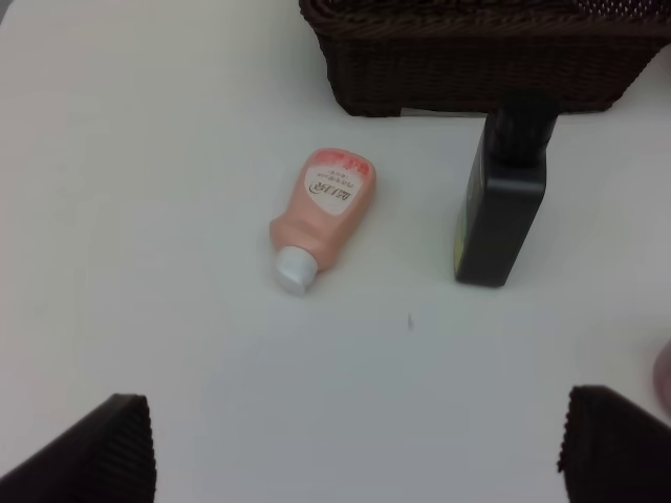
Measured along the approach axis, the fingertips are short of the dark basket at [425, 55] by 0.385 metres.
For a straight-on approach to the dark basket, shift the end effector 0.061 metres to the right and 0.028 metres up.
